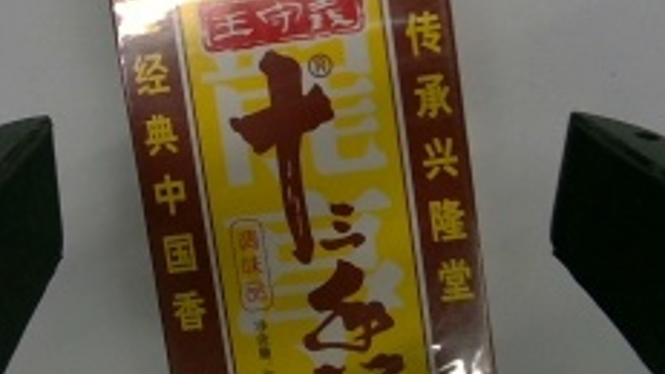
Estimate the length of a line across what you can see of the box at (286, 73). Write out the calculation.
Actual size ≈ 5.7 cm
Edge pixels: (127, 95), (452, 51)
Size in the image = √((452 − 127)² + (95 − 51)²) = 328 px
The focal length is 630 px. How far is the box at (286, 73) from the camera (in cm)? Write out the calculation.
Distance from the camera = focal length × actual size ÷ size in the image = 630 × 5.7 ÷ 328 = 10.9 cm
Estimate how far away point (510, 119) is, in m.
0.13
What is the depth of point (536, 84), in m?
0.13
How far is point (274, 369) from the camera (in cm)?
11.3
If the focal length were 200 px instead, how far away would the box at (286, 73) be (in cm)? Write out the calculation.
Distance from the camera = focal length × actual size ÷ size in the image = 200 × 5.7 ÷ 328 = 3.5 cm
